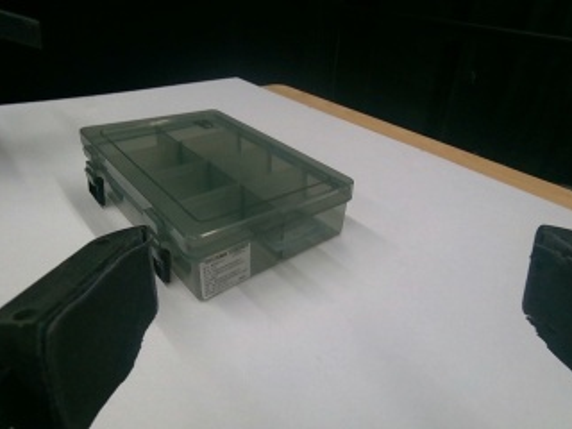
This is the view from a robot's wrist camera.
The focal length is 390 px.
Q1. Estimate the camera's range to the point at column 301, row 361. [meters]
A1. 0.205

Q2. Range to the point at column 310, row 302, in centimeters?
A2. 24.2

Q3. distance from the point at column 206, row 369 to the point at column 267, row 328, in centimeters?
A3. 4.1

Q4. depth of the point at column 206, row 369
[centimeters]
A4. 19.9

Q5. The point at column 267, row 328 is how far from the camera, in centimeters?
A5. 22.4

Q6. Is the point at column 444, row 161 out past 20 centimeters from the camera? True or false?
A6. True.

